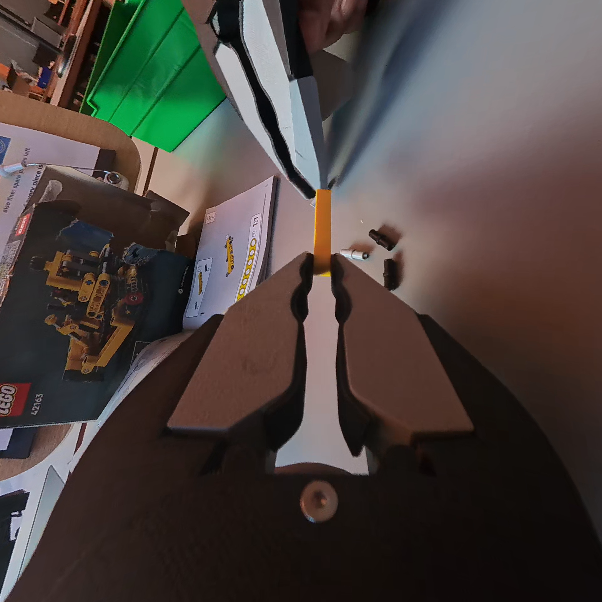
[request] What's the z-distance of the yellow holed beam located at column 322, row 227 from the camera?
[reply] 15 centimetres
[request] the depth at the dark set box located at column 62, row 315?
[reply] 23 centimetres
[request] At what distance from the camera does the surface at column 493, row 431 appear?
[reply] 6 centimetres
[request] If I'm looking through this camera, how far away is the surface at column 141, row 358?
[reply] 25 centimetres
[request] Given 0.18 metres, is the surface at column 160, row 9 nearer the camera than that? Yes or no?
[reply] no
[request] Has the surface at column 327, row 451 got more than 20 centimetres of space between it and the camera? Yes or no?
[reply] no
